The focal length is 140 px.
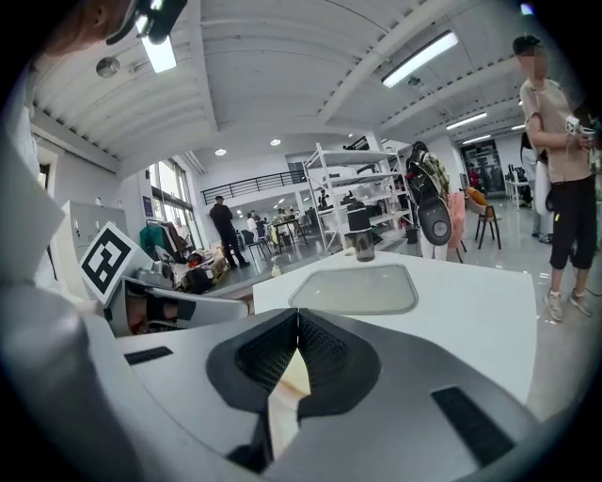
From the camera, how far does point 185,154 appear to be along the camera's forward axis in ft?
13.97

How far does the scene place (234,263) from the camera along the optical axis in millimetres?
3201

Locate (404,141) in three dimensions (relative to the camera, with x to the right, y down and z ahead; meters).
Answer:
(3.412, -3.114, 3.459)

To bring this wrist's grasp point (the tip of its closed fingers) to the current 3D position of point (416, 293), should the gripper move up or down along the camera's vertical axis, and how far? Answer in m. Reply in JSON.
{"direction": "down", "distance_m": 0.084}

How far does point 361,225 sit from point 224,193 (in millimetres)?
5849

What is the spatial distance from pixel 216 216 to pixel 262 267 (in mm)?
1489

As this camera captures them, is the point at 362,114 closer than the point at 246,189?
Yes

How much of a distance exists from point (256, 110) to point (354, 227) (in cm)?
255.0

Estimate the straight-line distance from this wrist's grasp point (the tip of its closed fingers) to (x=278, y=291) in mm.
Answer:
460

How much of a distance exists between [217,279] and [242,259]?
812 millimetres

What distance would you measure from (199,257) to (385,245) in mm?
3350

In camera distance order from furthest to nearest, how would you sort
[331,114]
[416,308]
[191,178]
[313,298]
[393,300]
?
[191,178]
[331,114]
[313,298]
[393,300]
[416,308]

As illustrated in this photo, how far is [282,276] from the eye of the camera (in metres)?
0.68

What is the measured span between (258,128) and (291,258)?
2469 mm

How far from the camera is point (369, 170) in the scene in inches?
86.07

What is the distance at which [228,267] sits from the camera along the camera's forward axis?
3.12 metres

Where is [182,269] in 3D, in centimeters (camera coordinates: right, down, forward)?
(-238.3, 65.3, 235.1)

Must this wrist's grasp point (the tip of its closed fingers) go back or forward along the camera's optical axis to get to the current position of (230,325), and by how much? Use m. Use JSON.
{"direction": "back", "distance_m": 0.039}

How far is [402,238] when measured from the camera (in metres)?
2.26

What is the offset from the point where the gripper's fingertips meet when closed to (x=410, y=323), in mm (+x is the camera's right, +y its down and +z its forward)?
(230, 120, 110)

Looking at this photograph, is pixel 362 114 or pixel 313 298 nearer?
pixel 313 298

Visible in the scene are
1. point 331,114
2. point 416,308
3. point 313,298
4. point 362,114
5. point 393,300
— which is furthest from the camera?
point 362,114

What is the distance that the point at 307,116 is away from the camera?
2250 millimetres

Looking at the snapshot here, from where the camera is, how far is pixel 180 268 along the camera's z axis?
230.3cm

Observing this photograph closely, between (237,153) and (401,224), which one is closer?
(401,224)

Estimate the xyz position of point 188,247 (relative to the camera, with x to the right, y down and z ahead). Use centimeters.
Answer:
(-275.5, 23.9, 298.8)

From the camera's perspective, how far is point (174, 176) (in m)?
4.11
